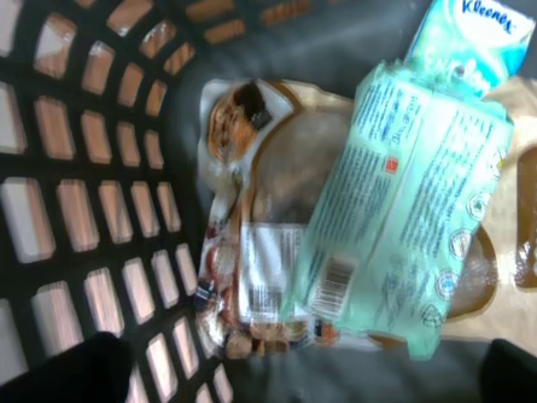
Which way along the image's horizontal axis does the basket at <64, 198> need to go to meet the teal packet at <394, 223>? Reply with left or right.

right

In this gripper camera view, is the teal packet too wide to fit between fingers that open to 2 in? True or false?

true

